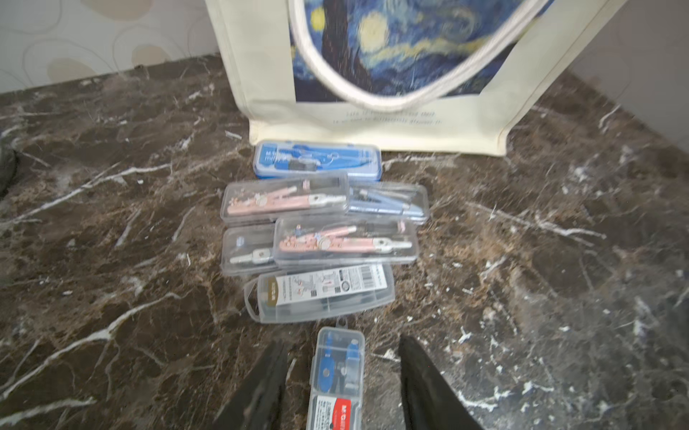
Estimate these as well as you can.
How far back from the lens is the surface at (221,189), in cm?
28.6 centimeters
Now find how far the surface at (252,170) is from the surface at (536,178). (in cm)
38.0 centimeters
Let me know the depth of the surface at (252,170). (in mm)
302 millimeters
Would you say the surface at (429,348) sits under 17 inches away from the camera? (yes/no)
Yes
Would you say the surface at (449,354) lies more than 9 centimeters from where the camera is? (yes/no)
Yes
